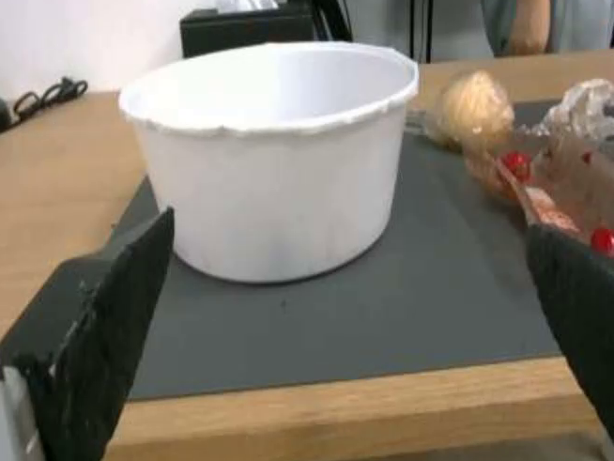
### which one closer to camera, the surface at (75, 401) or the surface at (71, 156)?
the surface at (75, 401)

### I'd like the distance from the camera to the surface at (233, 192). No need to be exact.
282 mm

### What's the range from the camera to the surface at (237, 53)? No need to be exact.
452 mm

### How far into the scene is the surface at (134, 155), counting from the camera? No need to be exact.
557 mm

